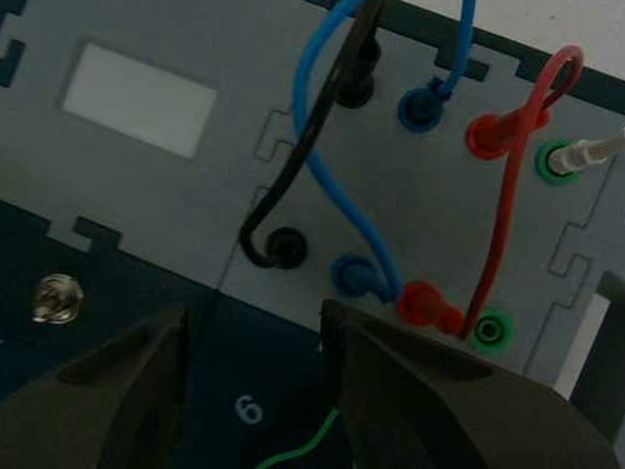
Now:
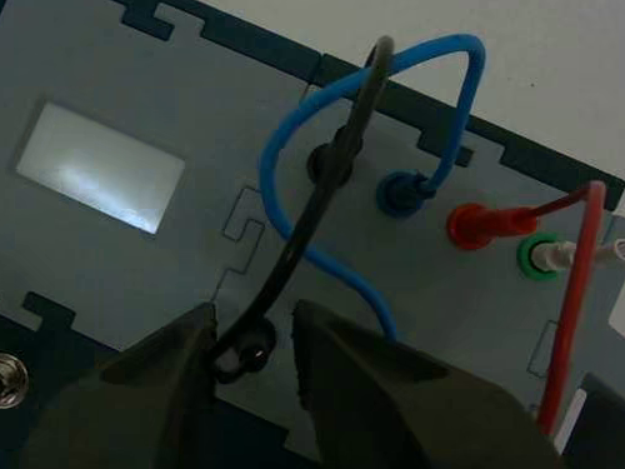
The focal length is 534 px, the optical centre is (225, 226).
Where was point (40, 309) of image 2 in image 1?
[89, 232]
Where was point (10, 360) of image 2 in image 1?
[65, 279]
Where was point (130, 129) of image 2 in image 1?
[165, 63]
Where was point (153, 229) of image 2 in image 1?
[189, 154]
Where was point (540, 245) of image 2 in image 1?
[556, 151]
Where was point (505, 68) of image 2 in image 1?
[525, 1]
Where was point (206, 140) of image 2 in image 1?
[236, 69]
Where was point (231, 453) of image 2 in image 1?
[269, 357]
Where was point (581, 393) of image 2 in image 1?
[604, 301]
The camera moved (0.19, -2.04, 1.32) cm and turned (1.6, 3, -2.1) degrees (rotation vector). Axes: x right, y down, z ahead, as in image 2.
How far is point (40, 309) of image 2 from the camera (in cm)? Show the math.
Same point in image 1: (89, 232)
Lens distortion: small
Corrected for the turn = (89, 232) rotated by (-1.6, -3, 2.1) degrees = (58, 242)
Parallax in y = 242 - 309 = -67 px
Pixels from centre = 242 - 226 = 16 px
Depth = (focal length · move down - pixels from centre · move ahead) / parallax = (534 · (-2.04) - 16 · 1.32) / (-67) = (-1089.36 - 21.12) / (-67) = -1110.48 / (-67) = 16.6 cm
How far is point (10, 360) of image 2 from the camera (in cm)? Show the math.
Same point in image 1: (65, 279)
Lens distortion: small
Corrected for the turn = (65, 279) rotated by (-1.6, -3, 2.1) degrees = (31, 289)
Parallax in y = 289 - 360 = -71 px
Pixels from centre = 289 - 226 = 63 px
Depth = (focal length · move down - pixels from centre · move ahead) / parallax = (534 · (-2.04) - 63 · 1.32) / (-71) = (-1089.36 - 83.16) / (-71) = -1172.52 / (-71) = 16.5 cm
